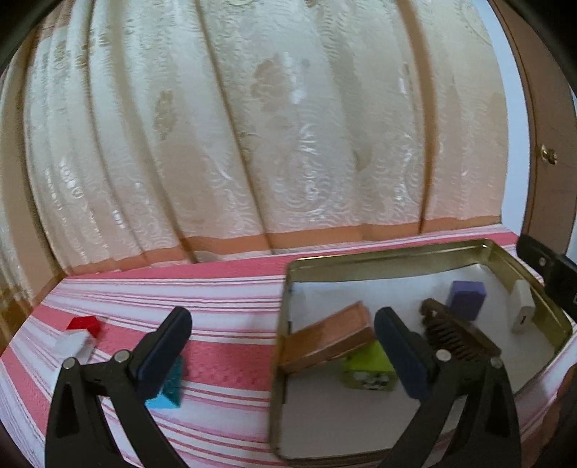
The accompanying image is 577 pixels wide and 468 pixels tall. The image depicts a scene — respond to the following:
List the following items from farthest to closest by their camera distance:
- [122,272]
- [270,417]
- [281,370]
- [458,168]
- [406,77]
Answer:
1. [122,272]
2. [458,168]
3. [406,77]
4. [281,370]
5. [270,417]

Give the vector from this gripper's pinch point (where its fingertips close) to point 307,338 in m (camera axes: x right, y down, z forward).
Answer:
(0.020, 0.039, 0.033)

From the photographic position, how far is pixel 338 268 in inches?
9.78

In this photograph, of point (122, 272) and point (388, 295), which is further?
point (122, 272)

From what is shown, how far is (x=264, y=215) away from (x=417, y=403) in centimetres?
31.8

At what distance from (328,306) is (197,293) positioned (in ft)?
0.609

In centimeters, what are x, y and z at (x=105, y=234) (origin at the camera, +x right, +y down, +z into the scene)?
(-36.7, -2.5, 35.2)

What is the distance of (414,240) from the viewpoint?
0.336 meters

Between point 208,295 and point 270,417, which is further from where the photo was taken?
point 208,295

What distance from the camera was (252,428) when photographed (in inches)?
5.00

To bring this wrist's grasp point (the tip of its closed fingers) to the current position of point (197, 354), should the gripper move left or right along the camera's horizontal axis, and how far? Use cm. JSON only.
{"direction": "left", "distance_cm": 9.0}

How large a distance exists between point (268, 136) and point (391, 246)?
25.7 centimetres

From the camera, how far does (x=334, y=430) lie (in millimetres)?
114

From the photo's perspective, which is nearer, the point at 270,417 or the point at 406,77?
the point at 270,417

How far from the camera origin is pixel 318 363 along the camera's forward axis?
0.146 m

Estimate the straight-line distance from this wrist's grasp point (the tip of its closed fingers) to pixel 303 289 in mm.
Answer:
126

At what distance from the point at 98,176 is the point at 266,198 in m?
0.315

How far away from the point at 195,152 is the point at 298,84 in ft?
0.576

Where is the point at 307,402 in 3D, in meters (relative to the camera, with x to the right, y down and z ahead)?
(0.020, 0.121, 0.140)

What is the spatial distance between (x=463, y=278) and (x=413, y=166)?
0.605ft

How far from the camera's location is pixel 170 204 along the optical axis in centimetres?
35.6

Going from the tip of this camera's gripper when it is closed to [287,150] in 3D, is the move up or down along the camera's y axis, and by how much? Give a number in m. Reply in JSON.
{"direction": "up", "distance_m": 0.170}

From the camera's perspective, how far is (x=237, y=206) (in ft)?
1.070

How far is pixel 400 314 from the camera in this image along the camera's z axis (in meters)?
0.200

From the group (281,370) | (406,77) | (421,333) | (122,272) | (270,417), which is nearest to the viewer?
(270,417)

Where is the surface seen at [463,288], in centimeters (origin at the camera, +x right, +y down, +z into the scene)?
(17.7, 4.1, 15.9)

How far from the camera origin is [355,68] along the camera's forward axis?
23.3cm
